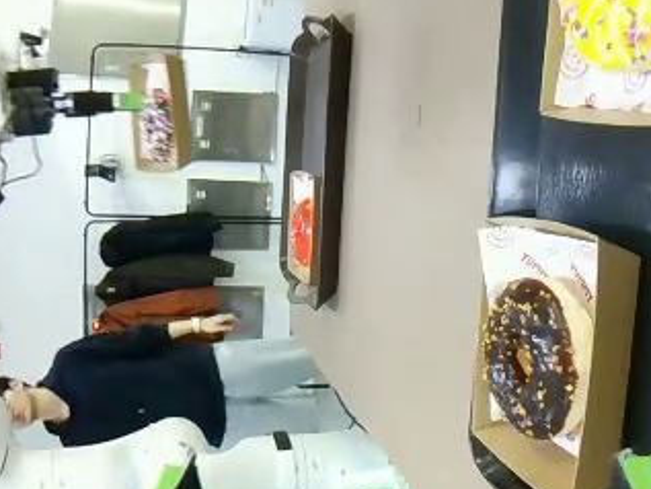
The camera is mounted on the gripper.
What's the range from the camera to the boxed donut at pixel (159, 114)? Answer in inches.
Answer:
35.8
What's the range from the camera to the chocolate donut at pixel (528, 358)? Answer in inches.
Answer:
15.9
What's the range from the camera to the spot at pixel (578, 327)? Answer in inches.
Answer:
14.3
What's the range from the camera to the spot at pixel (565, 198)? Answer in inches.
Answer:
16.8
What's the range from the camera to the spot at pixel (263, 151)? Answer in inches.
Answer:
175.4
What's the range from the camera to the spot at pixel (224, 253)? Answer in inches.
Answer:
175.1
